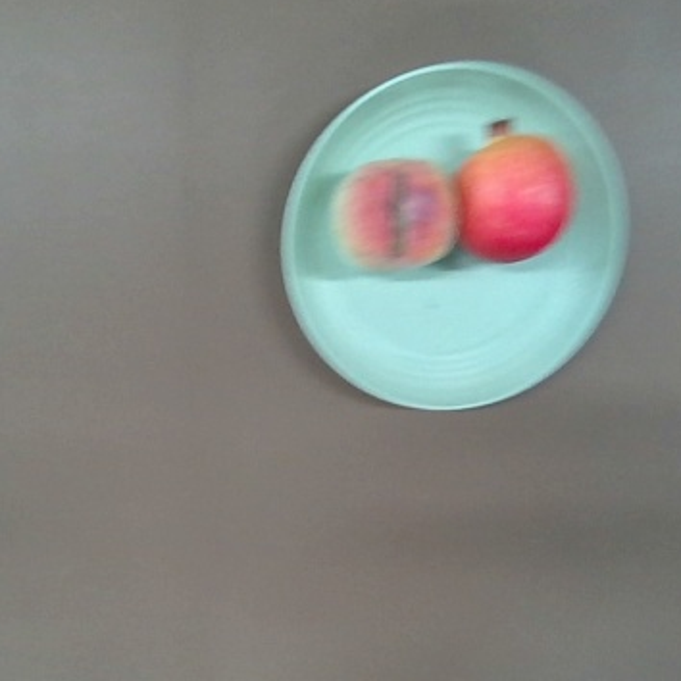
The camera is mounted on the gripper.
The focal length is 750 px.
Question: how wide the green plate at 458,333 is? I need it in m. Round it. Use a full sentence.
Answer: From the image, the width of the green plate at 458,333 is estimated at 0.23m.

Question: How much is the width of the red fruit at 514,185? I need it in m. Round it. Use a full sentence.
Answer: The estimated width of the red fruit at 514,185 is 0.07m.

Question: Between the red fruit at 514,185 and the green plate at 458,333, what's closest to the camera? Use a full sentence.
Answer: Of the red fruit at 514,185 and the green plate at 458,333, the camera is closer to the red fruit.

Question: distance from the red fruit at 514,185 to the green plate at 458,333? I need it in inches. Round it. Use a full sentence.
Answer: Measured in 3D, the distance from the red fruit at 514,185 to the green plate at 458,333 is 4in.

